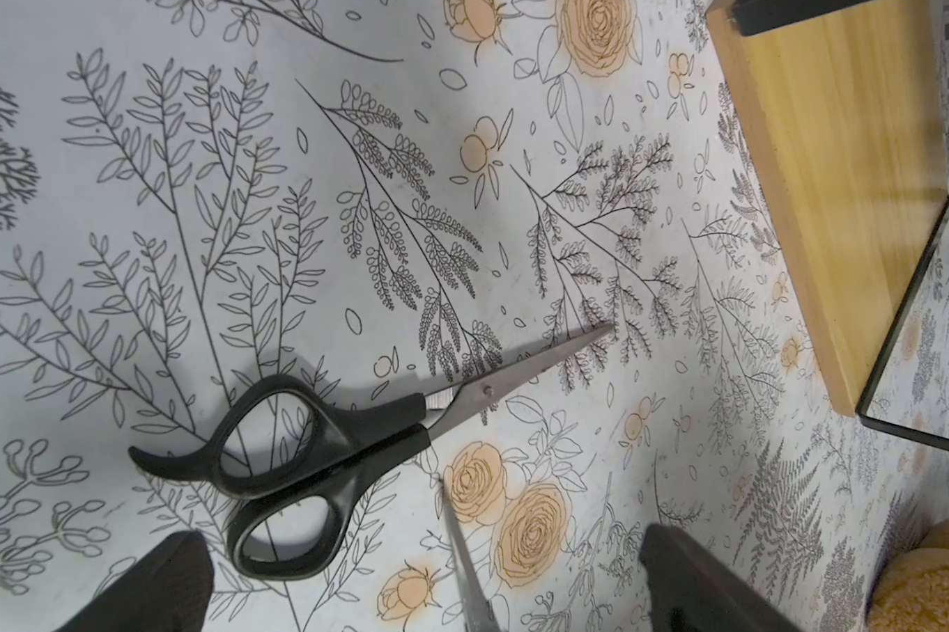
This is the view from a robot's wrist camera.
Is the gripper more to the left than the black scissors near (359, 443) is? No.
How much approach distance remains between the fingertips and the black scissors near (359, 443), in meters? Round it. Approximately 0.04 m.
